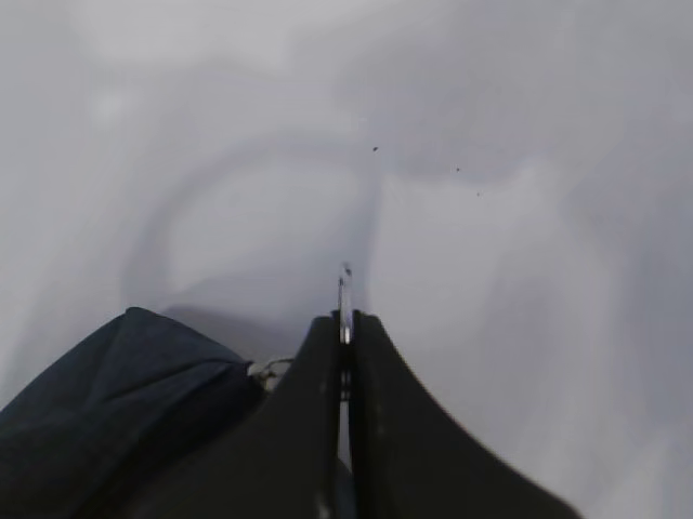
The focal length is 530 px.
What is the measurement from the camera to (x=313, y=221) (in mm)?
225

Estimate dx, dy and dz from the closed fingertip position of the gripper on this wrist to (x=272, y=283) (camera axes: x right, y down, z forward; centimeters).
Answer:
(-3.1, -0.7, 10.4)

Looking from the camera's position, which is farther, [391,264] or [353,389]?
[391,264]

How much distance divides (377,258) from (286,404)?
5.54 inches

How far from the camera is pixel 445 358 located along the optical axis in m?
0.210

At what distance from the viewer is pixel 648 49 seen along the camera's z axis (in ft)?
0.692

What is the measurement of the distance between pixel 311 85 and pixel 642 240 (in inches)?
5.81

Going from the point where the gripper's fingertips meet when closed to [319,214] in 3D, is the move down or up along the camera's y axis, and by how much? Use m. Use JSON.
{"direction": "up", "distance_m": 0.036}

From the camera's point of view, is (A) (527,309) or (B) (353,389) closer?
(B) (353,389)

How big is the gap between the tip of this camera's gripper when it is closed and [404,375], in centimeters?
3.3

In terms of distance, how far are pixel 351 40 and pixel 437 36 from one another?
37 millimetres

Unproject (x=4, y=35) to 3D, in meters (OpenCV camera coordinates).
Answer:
(-0.167, -0.100, 0.260)

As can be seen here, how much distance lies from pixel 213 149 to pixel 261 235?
4.5 centimetres

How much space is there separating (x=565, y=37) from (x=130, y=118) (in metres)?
0.191

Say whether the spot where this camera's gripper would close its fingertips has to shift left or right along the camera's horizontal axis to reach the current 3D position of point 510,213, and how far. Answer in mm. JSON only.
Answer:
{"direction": "right", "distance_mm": 66}

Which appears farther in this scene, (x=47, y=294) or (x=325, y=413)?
(x=47, y=294)

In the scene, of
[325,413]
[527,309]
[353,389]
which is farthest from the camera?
[527,309]

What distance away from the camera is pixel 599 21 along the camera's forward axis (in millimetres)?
215

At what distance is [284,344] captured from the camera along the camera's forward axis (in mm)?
221

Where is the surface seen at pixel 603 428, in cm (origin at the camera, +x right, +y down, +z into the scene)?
(9.4, 7.0, 19.8)

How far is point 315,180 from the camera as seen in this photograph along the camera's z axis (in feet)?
0.746

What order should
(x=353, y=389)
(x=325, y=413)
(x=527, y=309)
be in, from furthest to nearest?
(x=527, y=309), (x=353, y=389), (x=325, y=413)

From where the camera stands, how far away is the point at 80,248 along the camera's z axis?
0.791 ft

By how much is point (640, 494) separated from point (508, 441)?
49mm

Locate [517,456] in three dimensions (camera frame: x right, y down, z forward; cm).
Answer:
(6.3, 8.2, 20.2)

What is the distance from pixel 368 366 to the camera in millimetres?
93

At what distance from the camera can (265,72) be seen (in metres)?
0.237
